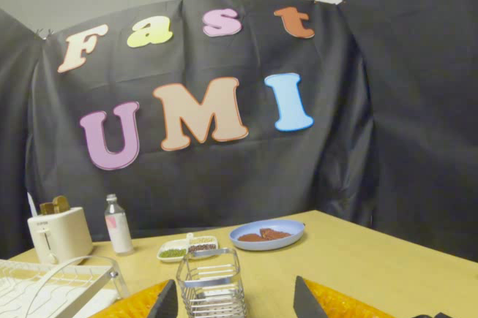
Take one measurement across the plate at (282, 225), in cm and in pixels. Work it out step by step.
True size ≈ 20.0 cm
Edge pixels: (231, 239), (303, 231)
Apparent size = √((303 − 231)² + (239 − 231)²) = 72 px
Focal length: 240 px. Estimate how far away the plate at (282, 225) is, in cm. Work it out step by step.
Depth = focal length × true size / apparent size = 240 × 20.0 / 72 = 66.7 cm
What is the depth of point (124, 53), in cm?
87.3
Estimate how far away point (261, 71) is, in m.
0.967
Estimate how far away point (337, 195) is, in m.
0.971
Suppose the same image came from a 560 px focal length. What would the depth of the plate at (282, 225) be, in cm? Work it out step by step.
Depth = focal length × true size / apparent size = 560 × 20.0 / 72 = 155.6 cm
